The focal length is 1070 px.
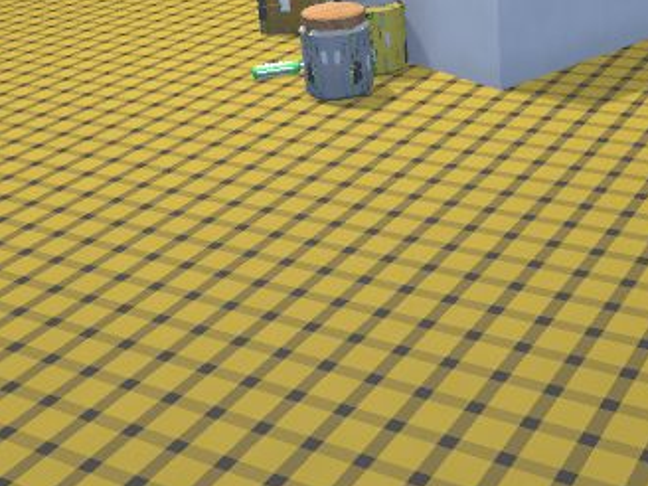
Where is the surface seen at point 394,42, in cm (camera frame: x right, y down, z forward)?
(8.5, -24.4, 128.6)

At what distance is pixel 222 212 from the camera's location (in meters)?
0.994

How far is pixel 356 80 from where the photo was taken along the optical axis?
1.227m

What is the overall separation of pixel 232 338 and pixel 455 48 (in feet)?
1.955

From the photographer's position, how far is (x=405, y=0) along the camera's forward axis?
4.295 ft

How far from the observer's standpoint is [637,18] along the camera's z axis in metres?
1.319

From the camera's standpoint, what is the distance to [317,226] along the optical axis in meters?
0.950

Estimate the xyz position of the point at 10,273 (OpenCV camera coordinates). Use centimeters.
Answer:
(-26.3, 2.4, 92.5)

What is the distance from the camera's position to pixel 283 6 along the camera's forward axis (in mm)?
1494

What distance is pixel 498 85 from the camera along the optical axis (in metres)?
1.220

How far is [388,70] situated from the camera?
1297 millimetres

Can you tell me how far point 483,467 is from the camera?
0.644 m

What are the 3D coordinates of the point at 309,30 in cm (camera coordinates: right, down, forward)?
(-1.7, -24.3, 121.2)
